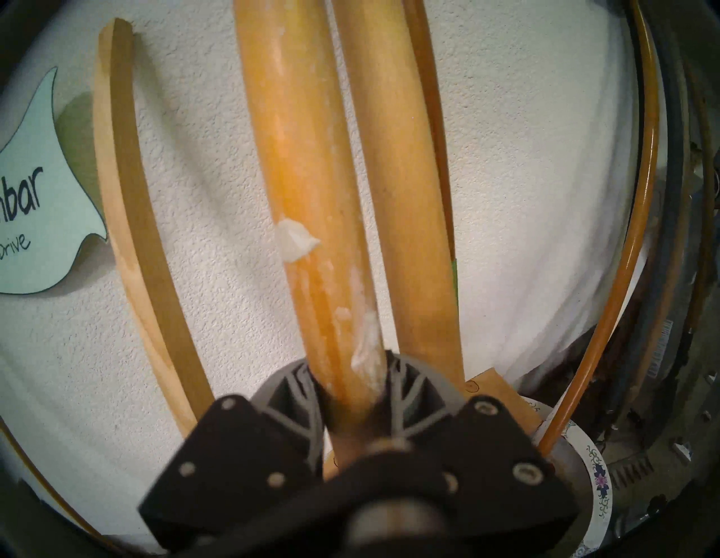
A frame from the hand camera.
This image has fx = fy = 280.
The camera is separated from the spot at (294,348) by 31.2 cm.
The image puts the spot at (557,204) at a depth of 38.8 cm.
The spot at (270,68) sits 7.0 cm from the camera.
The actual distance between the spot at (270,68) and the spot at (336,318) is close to 7.8 cm.
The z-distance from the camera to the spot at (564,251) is 45.7 cm.
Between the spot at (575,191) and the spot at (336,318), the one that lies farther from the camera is the spot at (575,191).
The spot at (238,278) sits 25.0 cm from the camera.
